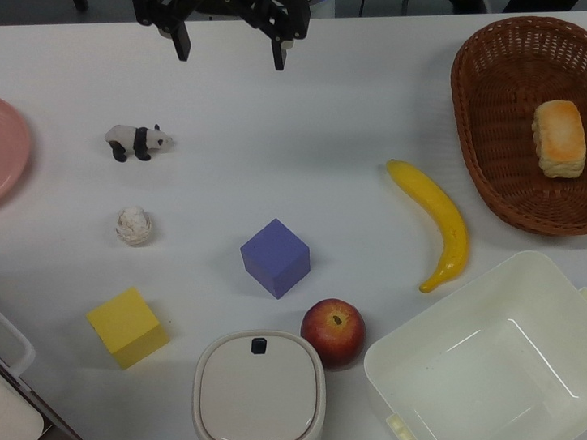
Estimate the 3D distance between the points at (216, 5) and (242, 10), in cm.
2.5
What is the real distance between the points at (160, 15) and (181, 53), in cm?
4.2
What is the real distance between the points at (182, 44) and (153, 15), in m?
0.04
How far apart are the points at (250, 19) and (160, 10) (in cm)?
8.9
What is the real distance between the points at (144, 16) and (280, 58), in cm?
12.4
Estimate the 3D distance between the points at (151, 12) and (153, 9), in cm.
0.8
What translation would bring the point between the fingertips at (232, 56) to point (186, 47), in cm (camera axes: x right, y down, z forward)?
-4.2, -0.8, -0.1
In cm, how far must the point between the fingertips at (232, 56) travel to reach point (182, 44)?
4.6
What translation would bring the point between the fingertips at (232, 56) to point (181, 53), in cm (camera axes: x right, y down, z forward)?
-4.6, 0.0, -1.0
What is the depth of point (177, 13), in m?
0.62
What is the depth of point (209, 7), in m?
0.61
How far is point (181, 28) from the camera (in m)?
0.66
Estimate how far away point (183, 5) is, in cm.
60.8
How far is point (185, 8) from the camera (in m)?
0.61
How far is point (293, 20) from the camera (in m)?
0.61
